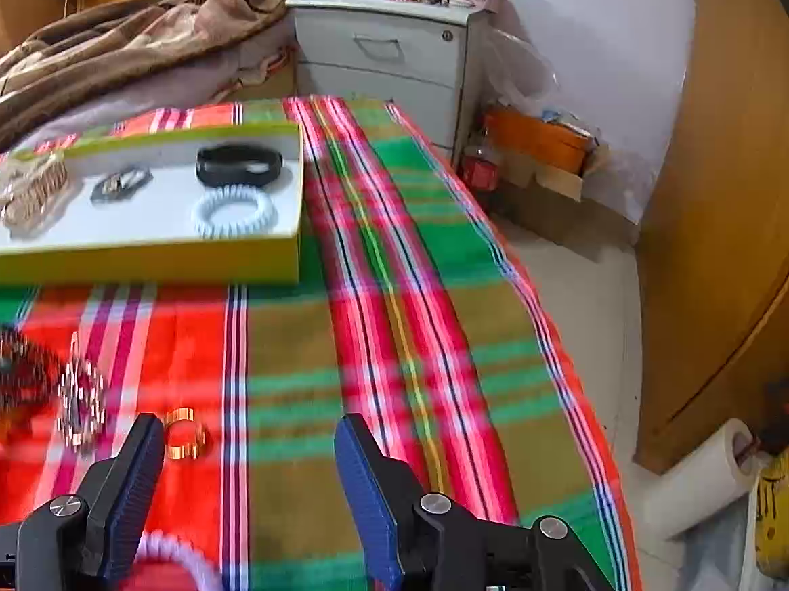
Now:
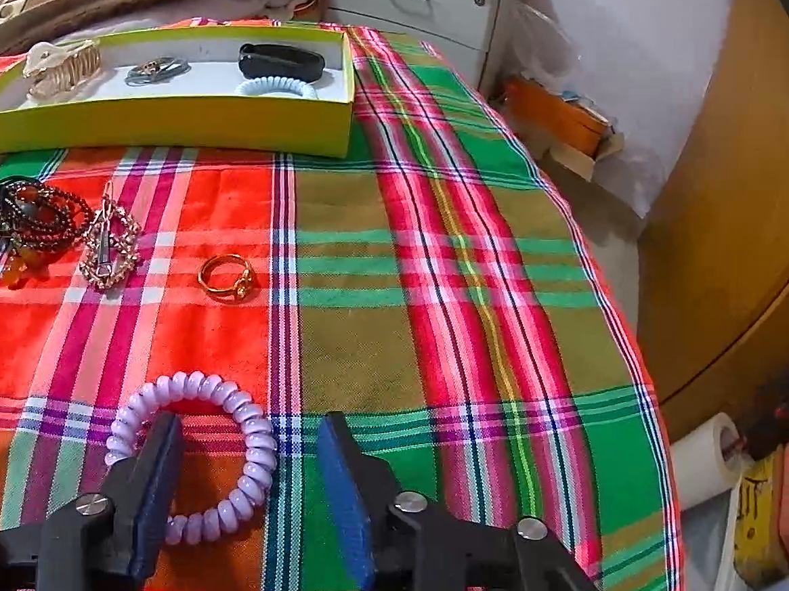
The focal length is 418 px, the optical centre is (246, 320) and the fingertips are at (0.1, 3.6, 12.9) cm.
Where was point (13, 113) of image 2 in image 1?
out of view
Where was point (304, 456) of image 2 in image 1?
out of view
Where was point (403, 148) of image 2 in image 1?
[358, 259]
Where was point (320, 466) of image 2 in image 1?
out of view
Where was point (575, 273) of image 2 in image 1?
[537, 375]
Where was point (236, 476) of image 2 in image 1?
out of view
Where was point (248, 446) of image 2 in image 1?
out of view
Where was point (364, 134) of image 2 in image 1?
[318, 247]
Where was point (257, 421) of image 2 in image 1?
[208, 576]
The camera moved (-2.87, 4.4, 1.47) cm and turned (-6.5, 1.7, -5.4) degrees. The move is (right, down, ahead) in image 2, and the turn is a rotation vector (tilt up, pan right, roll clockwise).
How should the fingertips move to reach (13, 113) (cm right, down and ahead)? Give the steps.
In image 1: out of view, so can't triangulate
Depth ≈ 20.6 cm
Right of the camera ≈ -14.4 cm
Down from the camera ≈ -12.8 cm
Offset = (right, down, depth) - fingertips = (-14.4, -12.8, 20.6) - (0.1, 3.6, 12.9) = (-14.5, -16.4, 7.7) cm
Would closing now pinch that exact spot? no
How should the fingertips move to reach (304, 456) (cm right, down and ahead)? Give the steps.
In image 1: out of view, so can't triangulate
Depth ≈ 12.1 cm
Right of the camera ≈ 1.8 cm
Down from the camera ≈ 4.1 cm
Offset = (right, down, depth) - fingertips = (1.8, 4.1, 12.1) - (0.1, 3.6, 12.9) = (1.7, 0.5, -0.8) cm
Would closing now pinch that exact spot? yes
